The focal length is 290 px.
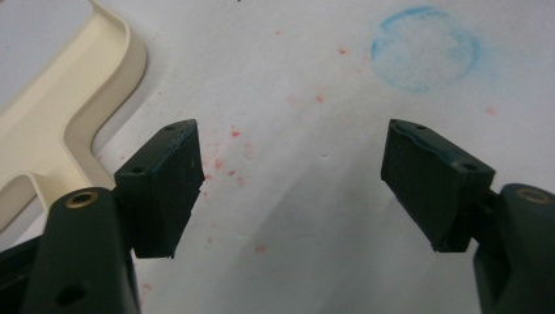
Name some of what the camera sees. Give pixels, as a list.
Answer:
- dustpan (59, 118)
- faint blue ring (426, 50)

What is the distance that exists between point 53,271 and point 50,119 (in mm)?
189

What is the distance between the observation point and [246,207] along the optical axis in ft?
0.43

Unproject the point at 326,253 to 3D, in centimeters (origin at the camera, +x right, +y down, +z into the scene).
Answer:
(1.9, 3.8, 11.3)

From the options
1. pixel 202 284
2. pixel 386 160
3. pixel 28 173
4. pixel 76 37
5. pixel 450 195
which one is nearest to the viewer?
pixel 450 195

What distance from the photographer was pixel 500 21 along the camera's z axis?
12.6cm

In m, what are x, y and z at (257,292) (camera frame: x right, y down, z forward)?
(-0.008, 0.055, 0.115)

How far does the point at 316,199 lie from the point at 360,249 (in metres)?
0.03

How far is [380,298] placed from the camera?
102 millimetres

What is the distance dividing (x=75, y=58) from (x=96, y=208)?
0.653ft

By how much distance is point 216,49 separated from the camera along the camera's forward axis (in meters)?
0.17

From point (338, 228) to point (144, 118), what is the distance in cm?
12.9

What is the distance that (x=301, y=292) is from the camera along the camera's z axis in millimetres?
111

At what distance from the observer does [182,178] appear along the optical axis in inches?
3.62

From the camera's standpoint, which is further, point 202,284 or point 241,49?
point 241,49

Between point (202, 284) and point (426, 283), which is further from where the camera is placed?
point (202, 284)

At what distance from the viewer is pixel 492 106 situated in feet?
0.38

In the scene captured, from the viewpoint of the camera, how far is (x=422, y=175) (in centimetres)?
8.1
